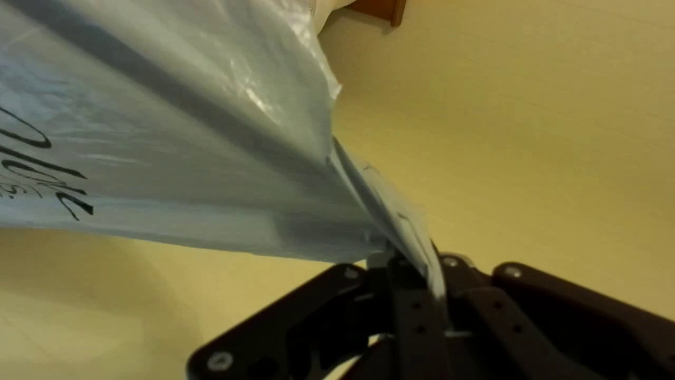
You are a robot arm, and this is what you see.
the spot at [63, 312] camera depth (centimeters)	52
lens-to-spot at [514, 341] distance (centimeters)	8
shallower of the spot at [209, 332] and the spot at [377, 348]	spot at [377, 348]
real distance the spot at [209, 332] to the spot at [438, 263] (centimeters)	49
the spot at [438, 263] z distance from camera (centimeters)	12
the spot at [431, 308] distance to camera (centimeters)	10
